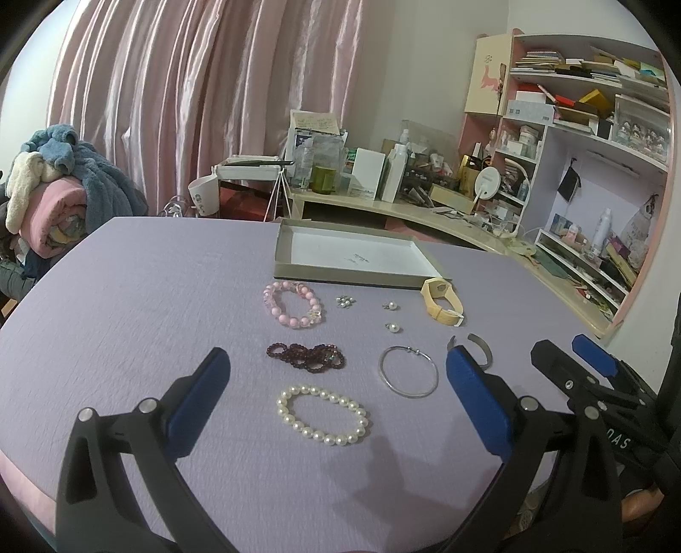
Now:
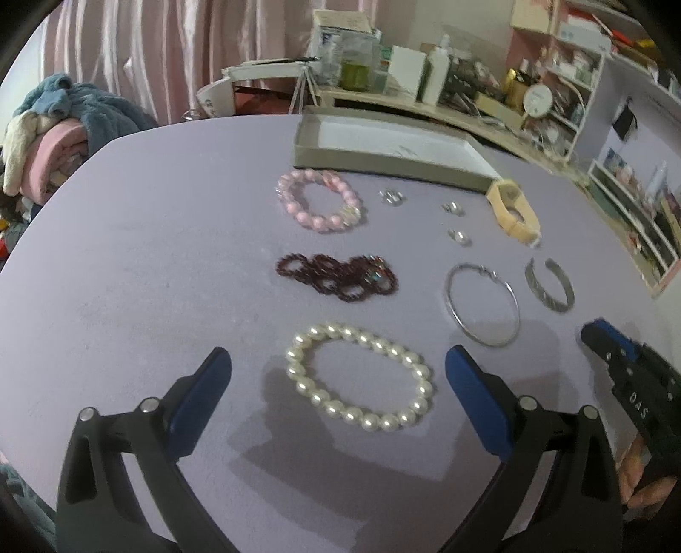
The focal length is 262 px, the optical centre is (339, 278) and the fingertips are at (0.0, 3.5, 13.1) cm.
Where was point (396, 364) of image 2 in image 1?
[344, 408]
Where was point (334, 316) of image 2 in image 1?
[304, 381]
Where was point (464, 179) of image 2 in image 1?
[403, 280]
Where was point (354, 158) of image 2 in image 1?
[318, 272]
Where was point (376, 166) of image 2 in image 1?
[334, 277]
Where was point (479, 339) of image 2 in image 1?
[402, 393]
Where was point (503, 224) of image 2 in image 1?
[431, 312]
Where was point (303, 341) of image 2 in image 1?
[286, 394]
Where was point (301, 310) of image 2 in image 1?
[283, 377]
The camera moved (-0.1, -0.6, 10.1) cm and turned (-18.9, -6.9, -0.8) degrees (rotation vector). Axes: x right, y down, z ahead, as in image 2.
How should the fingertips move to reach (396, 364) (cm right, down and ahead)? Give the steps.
Same point in image 1: (344, 408)
Lens distortion: too large to triangulate
Estimated depth ≈ 13.9 cm
Right of the camera ≈ 3.2 cm
Down from the camera ≈ 4.8 cm
Offset = (right, down, depth) - fingertips = (3.2, 4.8, 13.9) - (0.0, 3.5, 13.1) = (3.2, 1.3, 0.8) cm
Would the fingertips close on that exact spot? maybe
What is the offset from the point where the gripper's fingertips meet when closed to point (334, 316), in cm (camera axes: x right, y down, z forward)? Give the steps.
Same point in image 1: (304, 381)
Lens distortion: too large to triangulate
Estimated depth ≈ 15.6 cm
Right of the camera = (x - centre x) * depth / focal length = (334 - 339) * 15.6 / 262 = -0.3 cm
Down from the camera = (y - centre y) * depth / focal length = (316 - 278) * 15.6 / 262 = 2.3 cm
Offset = (right, down, depth) - fingertips = (-0.3, 2.3, 15.6) - (0.0, 3.5, 13.1) = (-0.3, -1.2, 2.5) cm
Would the fingertips close on that exact spot? no
